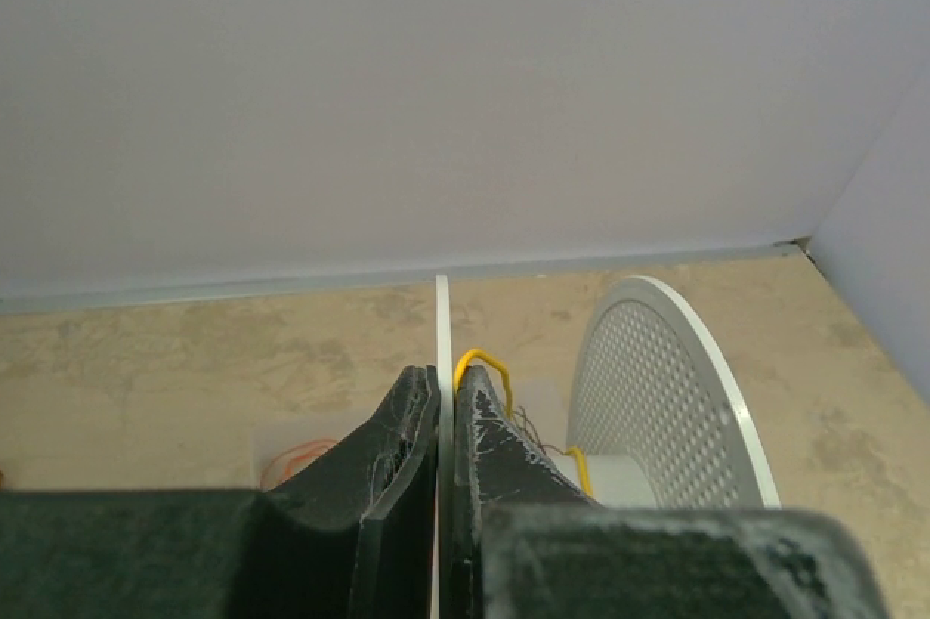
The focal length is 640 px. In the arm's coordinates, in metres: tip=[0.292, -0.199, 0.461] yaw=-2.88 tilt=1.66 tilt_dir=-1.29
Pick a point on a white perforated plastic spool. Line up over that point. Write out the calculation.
White perforated plastic spool: at (660, 411)
Spot straight below the gripper: below the picture
Gap right in the picture ~ 0.060 m
Gap up in the picture ~ 0.013 m
Picture right, in the arm's axes = (cos(yaw), sin(yaw)) = (cos(-2.88), sin(-2.88)) = (-0.966, -0.259)
Picture up, in the arm's axes = (-sin(yaw), cos(yaw)) = (0.259, -0.966)
Move = gap right * picture right + gap up * picture up = 0.060 * (-0.966, -0.259) + 0.013 * (0.259, -0.966) = (-0.055, -0.028) m
Goal = tip + move = (0.292, -0.199) + (-0.055, -0.028) = (0.237, -0.227) m
Length of the move = sqrt((-0.055)**2 + (-0.028)**2) = 0.062 m
Lined up already (within 0.02 m)? 0.062 >= 0.02, so no
